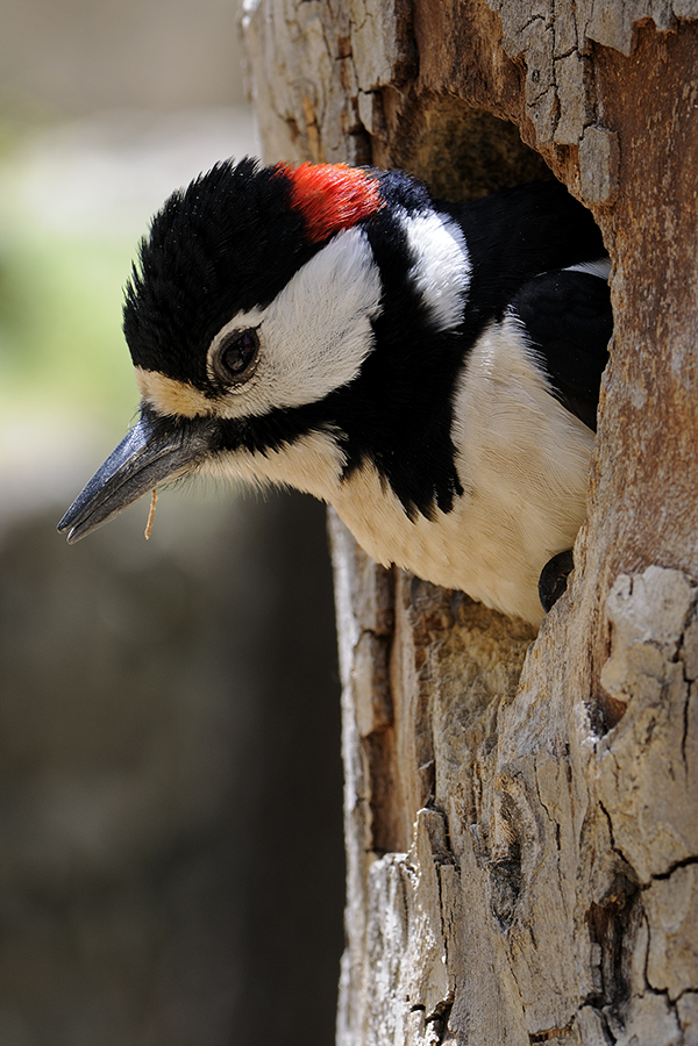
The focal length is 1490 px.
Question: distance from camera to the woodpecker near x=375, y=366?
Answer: About 22.2 cm.

